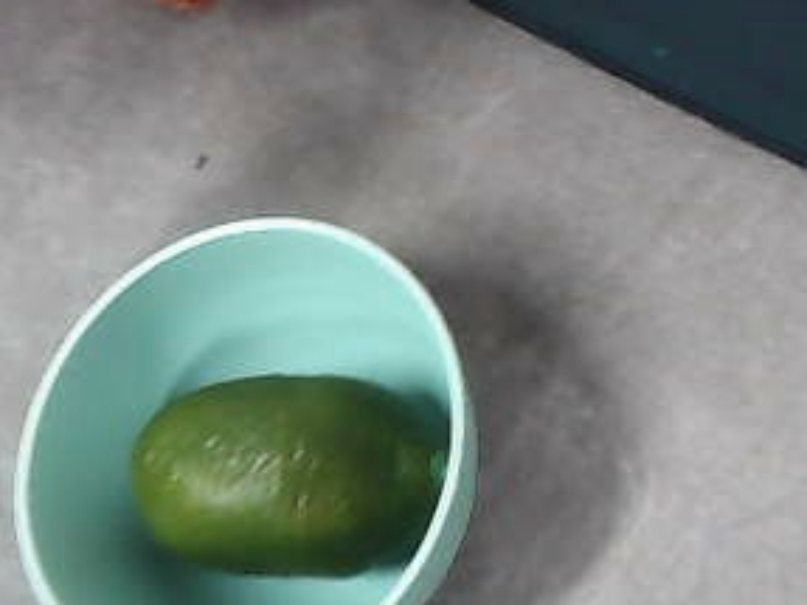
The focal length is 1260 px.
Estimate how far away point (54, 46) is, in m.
0.436
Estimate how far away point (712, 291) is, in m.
0.332
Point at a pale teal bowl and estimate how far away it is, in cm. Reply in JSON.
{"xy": [265, 296], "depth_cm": 34.1}
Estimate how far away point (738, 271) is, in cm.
33.1
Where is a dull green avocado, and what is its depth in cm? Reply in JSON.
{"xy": [271, 474], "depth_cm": 30.3}
